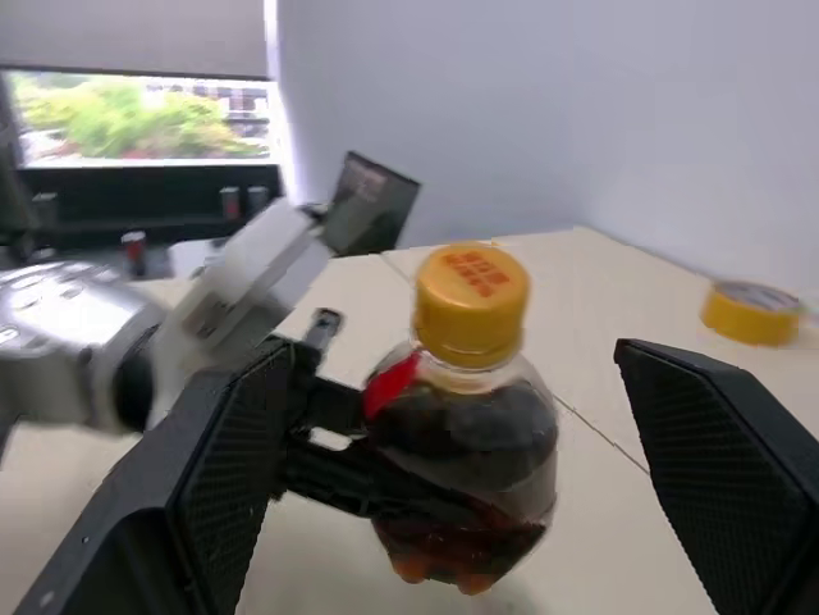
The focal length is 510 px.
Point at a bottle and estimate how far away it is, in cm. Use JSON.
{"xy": [458, 409], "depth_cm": 13.0}
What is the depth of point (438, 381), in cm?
13.0
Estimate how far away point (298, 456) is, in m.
0.168
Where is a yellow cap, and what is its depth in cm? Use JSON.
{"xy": [474, 287], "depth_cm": 11.2}
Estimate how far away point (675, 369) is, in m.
0.082
